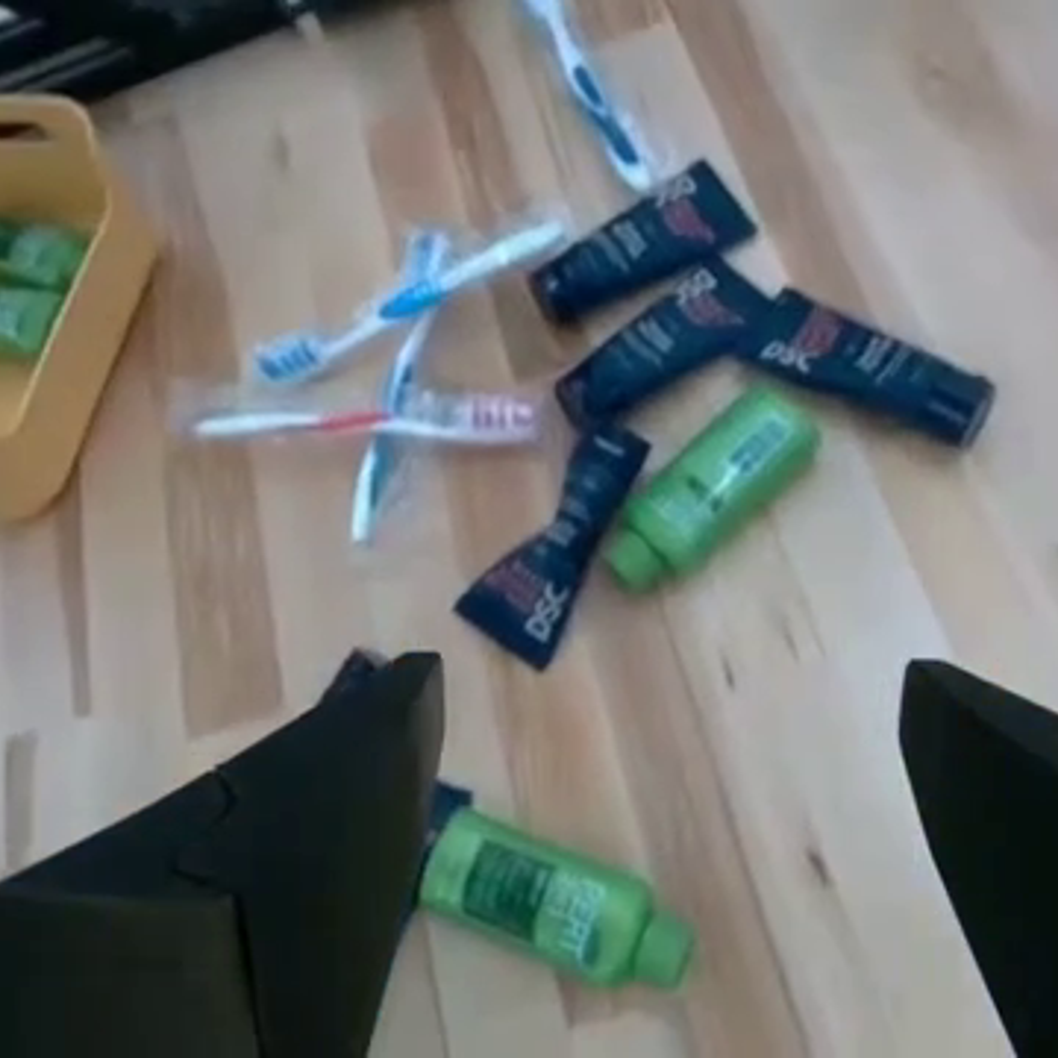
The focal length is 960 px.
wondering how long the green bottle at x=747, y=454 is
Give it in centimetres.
Roughly 9.8 cm at its longest.

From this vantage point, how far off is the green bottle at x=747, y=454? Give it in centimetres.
It's roughly 37.3 cm from the lens.

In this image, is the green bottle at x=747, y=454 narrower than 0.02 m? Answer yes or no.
No.

